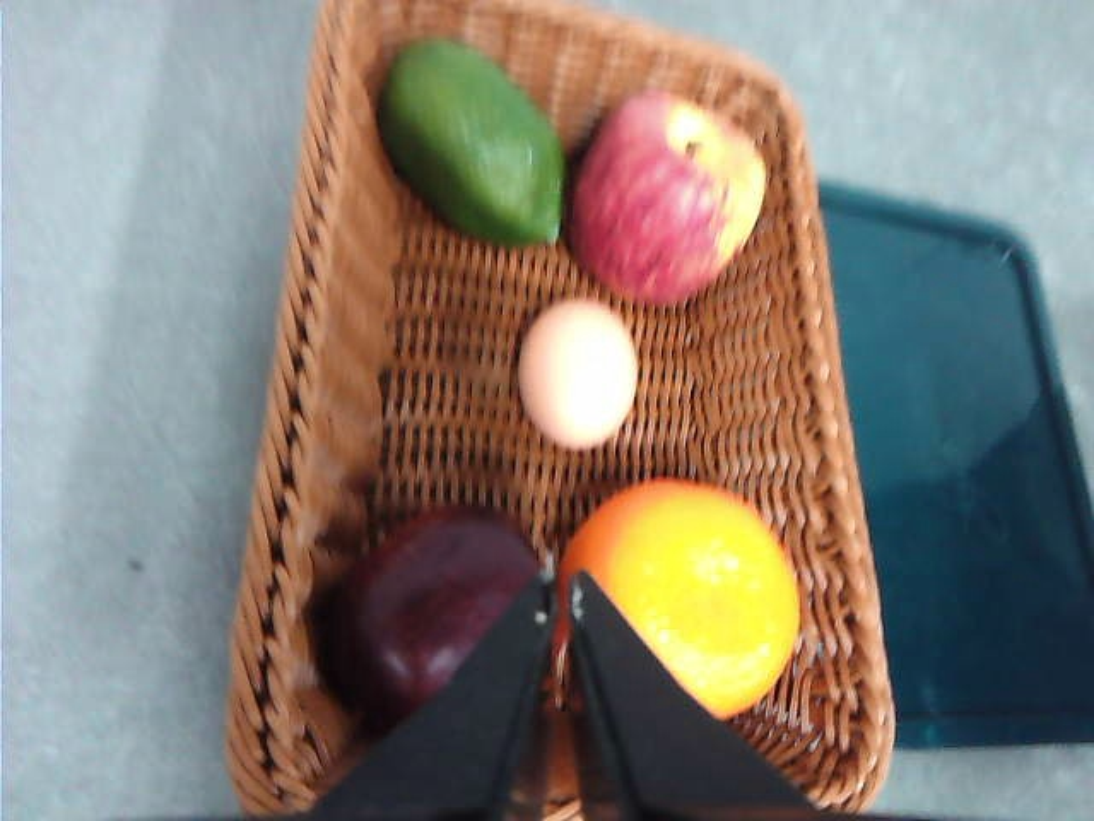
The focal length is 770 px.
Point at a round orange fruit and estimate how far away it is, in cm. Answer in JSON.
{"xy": [689, 563], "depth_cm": 23.8}
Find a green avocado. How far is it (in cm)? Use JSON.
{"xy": [469, 141], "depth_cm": 27.6}
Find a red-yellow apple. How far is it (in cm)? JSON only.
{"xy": [670, 178], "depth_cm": 27.4}
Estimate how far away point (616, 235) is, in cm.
28.9
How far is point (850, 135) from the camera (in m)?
0.437
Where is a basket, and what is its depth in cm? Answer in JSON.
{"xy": [397, 419], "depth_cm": 28.4}
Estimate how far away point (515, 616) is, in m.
0.109
